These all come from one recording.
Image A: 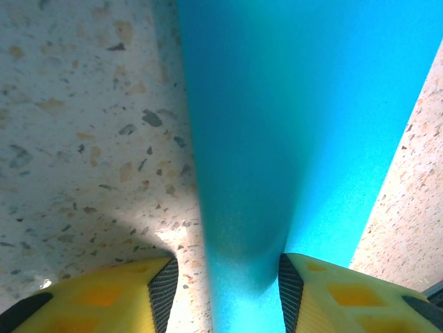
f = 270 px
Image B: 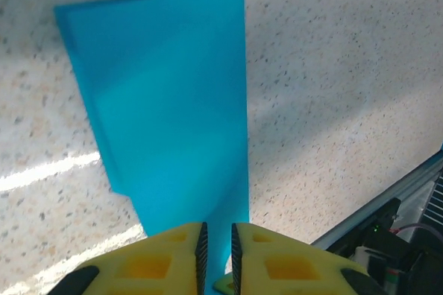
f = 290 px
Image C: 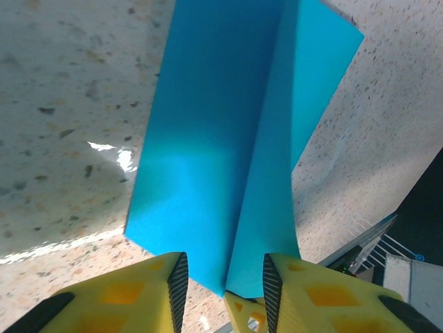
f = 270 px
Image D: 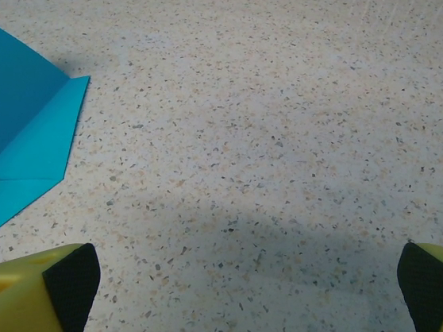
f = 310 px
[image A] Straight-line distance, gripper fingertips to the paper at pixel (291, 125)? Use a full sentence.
The distance separating the paper at pixel (291, 125) from the fingertips is 5.2 cm.
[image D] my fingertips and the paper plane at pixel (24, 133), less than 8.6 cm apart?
no
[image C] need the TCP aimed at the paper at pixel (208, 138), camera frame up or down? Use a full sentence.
For the jaws to point directly at the paper at pixel (208, 138), the camera frame direction is up.
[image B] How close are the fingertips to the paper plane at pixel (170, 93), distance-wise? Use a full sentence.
From the end effector fingertips to the paper plane at pixel (170, 93) it is 8.9 cm.
